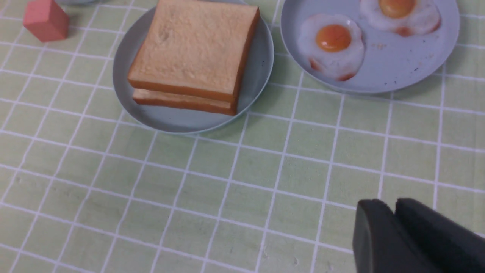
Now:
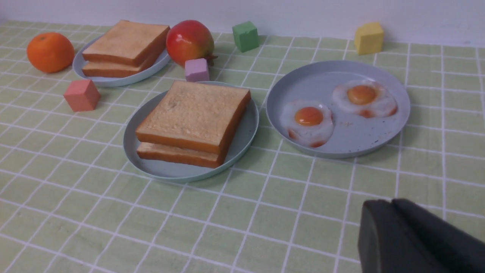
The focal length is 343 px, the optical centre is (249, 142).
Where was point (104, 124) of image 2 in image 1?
[85, 59]
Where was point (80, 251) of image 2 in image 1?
[98, 220]
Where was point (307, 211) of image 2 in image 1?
[340, 163]
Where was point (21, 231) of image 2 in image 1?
[25, 200]
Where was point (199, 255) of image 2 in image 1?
[227, 218]
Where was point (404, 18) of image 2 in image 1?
out of view
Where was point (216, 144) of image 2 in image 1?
[229, 92]
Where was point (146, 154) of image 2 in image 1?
[145, 101]
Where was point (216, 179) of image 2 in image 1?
[232, 128]
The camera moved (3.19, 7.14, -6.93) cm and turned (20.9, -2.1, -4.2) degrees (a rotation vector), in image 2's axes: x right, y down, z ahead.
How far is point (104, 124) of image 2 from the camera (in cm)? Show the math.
Same point in image 1: (85, 59)
Lens distortion: small
Corrected for the turn = (85, 59) rotated by (-20.9, 2.1, 4.2) degrees = (106, 175)
Disparity in y = 175 - 124 = 51 px
Pixels from centre = 175 - 142 = 33 px
Depth = (focal length * move down - pixels from centre * move ahead) / disparity = (343 * 7.14 - 33 * (-6.93)) / 51 = (2449.02 - (-228.69)) / 51 = 2677.71 / 51 = 52.5 cm
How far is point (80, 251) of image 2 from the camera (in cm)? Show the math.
Same point in image 1: (98, 220)
Lens distortion: small
Corrected for the turn = (98, 220) rotated by (-20.9, 2.1, 4.2) degrees = (79, 354)
Disparity in y = 354 - 251 = 103 px
Pixels from centre = 354 - 142 = 212 px
Depth = (focal length * move down - pixels from centre * move ahead) / disparity = (343 * 7.14 - 212 * (-6.93)) / 103 = (2449.02 - (-1469.16)) / 103 = 3918.18 / 103 = 38.0 cm
